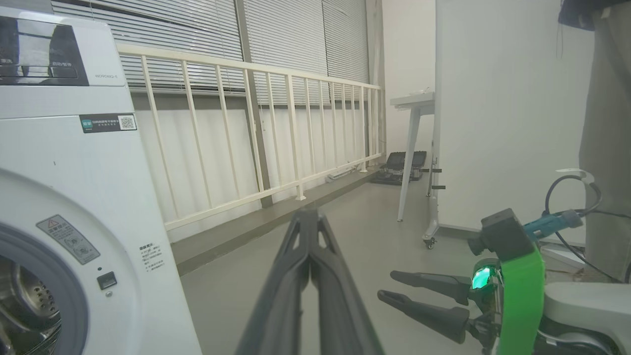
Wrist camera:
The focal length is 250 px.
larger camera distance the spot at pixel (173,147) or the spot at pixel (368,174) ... The spot at pixel (368,174)
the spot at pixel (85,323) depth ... 33 cm
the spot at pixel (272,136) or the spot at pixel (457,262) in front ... The spot at pixel (457,262)
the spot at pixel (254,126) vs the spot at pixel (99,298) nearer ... The spot at pixel (99,298)
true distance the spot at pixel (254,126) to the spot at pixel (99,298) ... 114 cm
